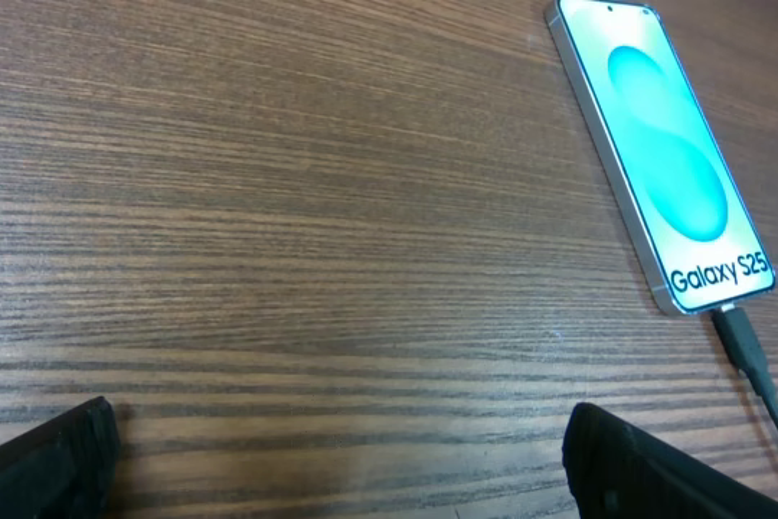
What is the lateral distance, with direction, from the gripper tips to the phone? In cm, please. right 14.5
